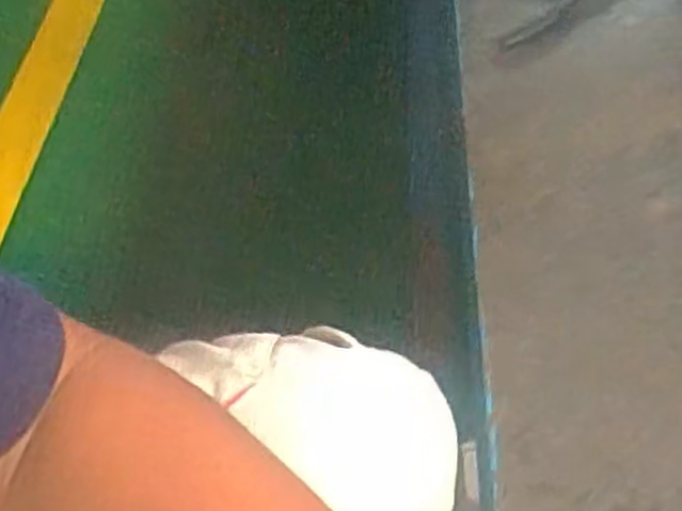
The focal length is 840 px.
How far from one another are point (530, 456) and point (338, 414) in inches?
3.63

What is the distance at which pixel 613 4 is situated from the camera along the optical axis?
0.59 meters

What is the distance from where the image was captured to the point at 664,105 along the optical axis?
52.8cm

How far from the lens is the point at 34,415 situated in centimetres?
30.8

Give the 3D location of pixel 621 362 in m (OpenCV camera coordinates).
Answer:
(0.145, 0.055, 0.421)

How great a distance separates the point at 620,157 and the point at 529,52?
0.11 m

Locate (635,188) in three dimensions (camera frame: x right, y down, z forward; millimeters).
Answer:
(177, -40, 482)

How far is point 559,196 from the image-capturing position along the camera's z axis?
0.48 meters

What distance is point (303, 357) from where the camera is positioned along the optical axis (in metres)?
0.40

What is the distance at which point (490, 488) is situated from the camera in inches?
15.40

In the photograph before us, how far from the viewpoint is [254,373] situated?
0.39 m

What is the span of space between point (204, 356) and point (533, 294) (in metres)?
0.17

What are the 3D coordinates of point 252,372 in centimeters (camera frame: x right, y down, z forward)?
(-3.6, 5.0, 38.7)

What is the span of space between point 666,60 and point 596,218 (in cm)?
16.1

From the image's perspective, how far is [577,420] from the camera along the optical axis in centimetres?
40.5

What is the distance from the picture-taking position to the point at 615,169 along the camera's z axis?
493 millimetres

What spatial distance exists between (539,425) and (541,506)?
0.127 ft

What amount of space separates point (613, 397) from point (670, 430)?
32 millimetres
